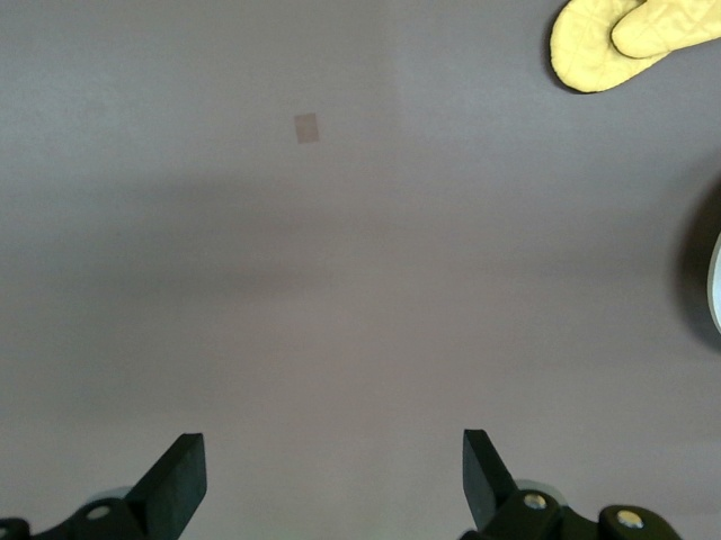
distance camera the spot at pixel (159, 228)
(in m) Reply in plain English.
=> The camera is separated from the spot at pixel (159, 228) by 0.500 meters.
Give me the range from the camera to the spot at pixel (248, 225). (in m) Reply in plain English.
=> The distance between the lens and the spot at pixel (248, 225) is 0.502 meters.
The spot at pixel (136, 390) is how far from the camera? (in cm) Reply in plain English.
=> Seen from the camera, the spot at pixel (136, 390) lies at a depth of 56.8 centimeters.
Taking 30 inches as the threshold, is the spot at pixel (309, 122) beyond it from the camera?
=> no
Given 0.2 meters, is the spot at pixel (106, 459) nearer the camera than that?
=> no
